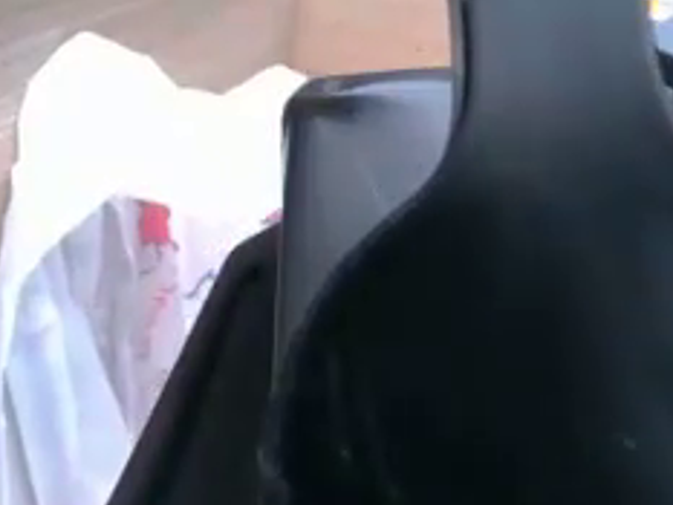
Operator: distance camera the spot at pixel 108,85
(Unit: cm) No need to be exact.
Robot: I'd estimate 42 cm.
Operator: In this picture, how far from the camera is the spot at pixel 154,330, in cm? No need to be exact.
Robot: The spot at pixel 154,330 sits about 57 cm away.
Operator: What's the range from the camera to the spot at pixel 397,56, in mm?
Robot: Its depth is about 810 mm.
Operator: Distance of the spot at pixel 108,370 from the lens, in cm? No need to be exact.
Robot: Looks like 54 cm.
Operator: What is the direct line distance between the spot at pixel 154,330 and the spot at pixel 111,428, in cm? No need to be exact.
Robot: Around 6 cm.
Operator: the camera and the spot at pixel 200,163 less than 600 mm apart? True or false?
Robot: true
